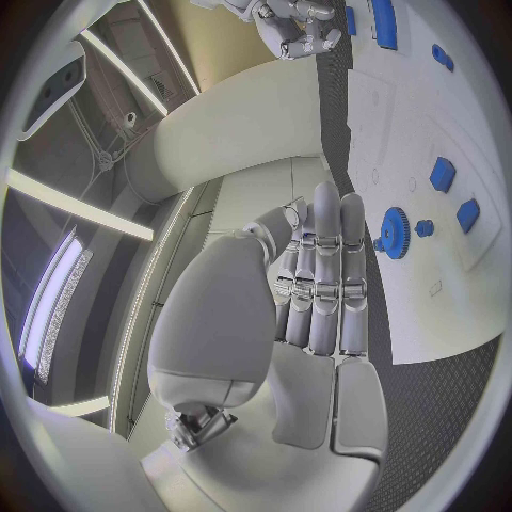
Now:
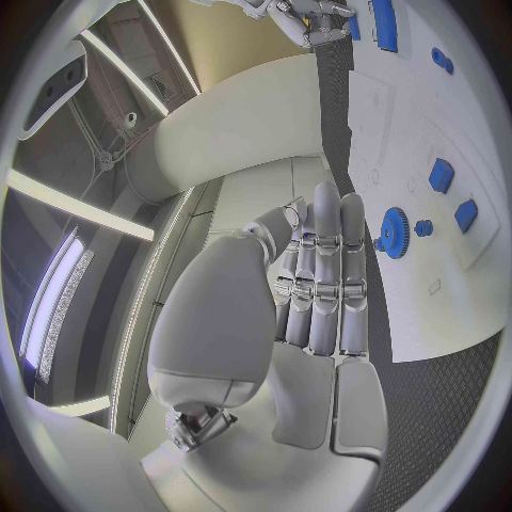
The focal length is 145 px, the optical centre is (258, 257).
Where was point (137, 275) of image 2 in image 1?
[136, 275]
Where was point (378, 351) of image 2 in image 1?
[377, 352]
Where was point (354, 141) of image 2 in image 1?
[354, 140]
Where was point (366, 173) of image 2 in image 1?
[366, 172]
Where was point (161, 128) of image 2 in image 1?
[161, 128]
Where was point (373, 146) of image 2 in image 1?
[373, 145]
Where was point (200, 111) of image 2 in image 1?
[199, 111]
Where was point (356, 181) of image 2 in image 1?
[356, 181]
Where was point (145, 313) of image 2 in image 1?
[145, 311]
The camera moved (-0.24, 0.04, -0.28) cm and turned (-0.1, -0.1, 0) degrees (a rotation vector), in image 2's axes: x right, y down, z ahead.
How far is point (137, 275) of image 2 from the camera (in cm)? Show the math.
Match in image 1: (136, 275)
Lens distortion: too large to triangulate
Estimated depth ~ 123.5 cm
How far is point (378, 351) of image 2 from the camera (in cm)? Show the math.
Match in image 1: (377, 352)
Lens distortion: too large to triangulate
Estimated depth ~ 23.8 cm
